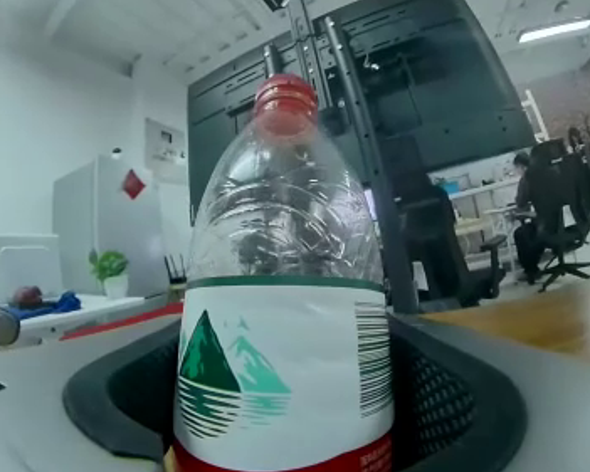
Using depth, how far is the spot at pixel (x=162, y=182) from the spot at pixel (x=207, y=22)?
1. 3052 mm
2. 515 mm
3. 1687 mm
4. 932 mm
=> 3
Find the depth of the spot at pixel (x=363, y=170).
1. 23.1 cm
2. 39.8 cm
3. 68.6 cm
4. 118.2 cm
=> 3
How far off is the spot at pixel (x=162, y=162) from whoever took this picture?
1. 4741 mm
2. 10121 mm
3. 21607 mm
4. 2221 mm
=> 4
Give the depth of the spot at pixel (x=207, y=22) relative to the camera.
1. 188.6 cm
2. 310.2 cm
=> 1
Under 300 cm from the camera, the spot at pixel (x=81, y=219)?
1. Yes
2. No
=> 1
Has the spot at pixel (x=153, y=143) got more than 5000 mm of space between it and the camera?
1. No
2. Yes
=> 1
